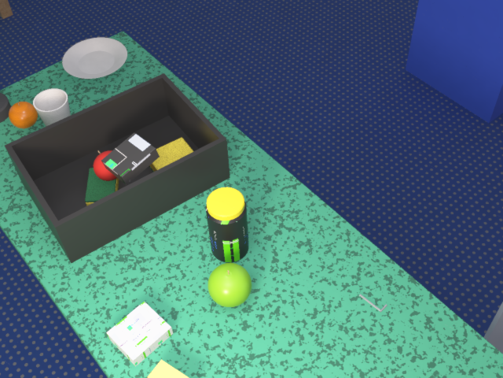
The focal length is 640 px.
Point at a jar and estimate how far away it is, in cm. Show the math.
Position in the image: (227, 224)
Endpoints: (208, 226), (247, 223)
Span in pixels = √((247 - 208)² + (226 - 223)²) = 39 px
Real span ≈ 7.1 cm
Depth = focal length · real span / span in pixels = 640 · 7.1 / 39 = 116.5 cm
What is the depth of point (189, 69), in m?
2.832
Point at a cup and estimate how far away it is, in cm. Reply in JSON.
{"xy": [51, 103], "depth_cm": 149.5}
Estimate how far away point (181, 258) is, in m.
1.272
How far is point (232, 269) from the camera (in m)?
1.164
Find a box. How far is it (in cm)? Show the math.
Position in the image: (130, 158)
Endpoints: (112, 173), (148, 142)
Span in pixels = √((148 - 112)² + (173 - 142)²) = 48 px
Real span ≈ 9.5 cm
Depth = focal length · real span / span in pixels = 640 · 9.5 / 48 = 126.7 cm
